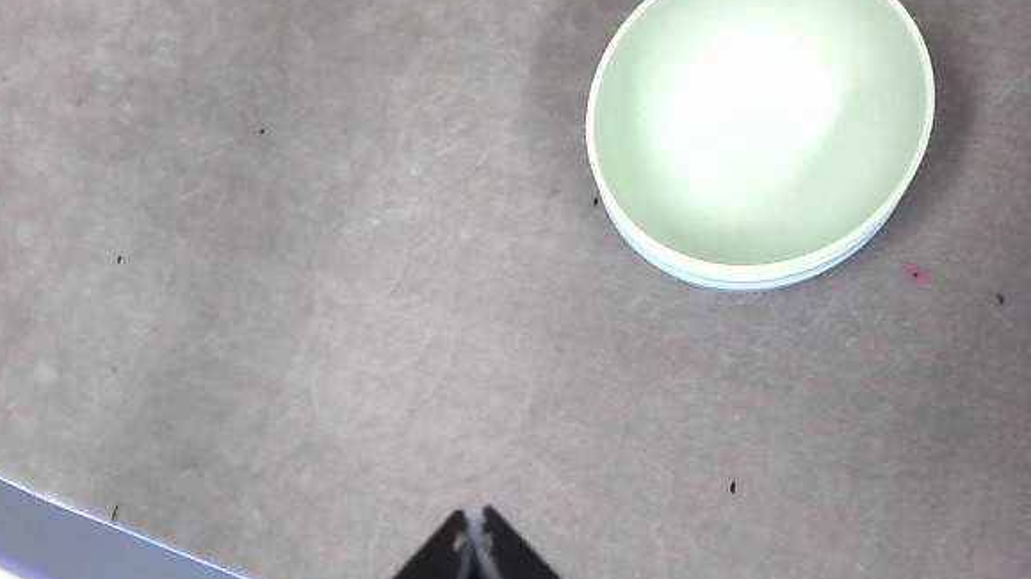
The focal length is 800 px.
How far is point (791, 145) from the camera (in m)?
0.401
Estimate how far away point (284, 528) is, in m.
0.445
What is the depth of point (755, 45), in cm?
39.2
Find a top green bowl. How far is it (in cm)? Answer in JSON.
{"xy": [759, 113], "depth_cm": 40.8}
